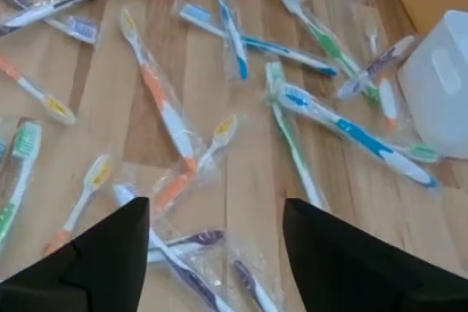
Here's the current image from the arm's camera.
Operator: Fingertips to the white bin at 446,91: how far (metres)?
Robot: 0.365 meters
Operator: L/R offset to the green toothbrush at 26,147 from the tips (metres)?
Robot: left 0.128 meters
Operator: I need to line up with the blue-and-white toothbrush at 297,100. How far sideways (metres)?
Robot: right 0.095 meters
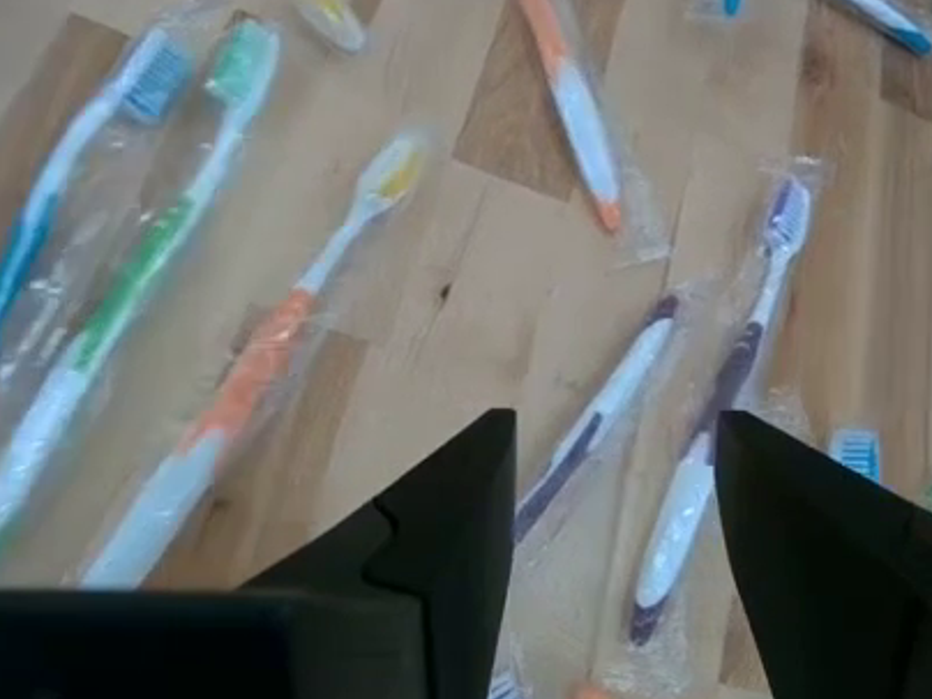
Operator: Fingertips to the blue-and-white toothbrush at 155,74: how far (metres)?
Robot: 0.207 meters
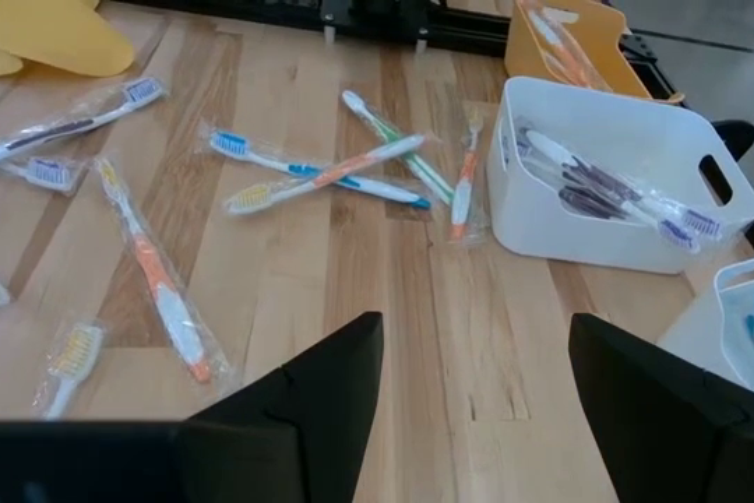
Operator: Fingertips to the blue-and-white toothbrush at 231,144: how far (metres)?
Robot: 0.339 meters
